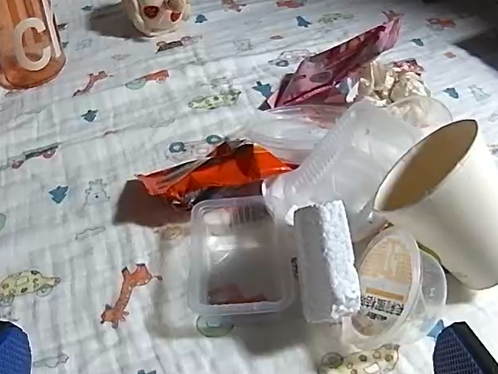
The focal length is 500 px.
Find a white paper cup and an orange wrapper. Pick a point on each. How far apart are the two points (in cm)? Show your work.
White paper cup: at (442, 190), depth ≈ 24.1 cm
Orange wrapper: at (231, 164), depth ≈ 34.4 cm
Difference in the image plane ≈ 11.0 cm
Depth difference = 34.4 - 24.1 = 10.3 cm
Total distance = sqrt(difference in the image plane^2 + depth difference^2) = sqrt(11.0^2 + 10.3^2) = 15.1 cm
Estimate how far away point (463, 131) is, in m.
0.266
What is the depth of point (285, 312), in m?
0.289
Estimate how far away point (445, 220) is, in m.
0.250
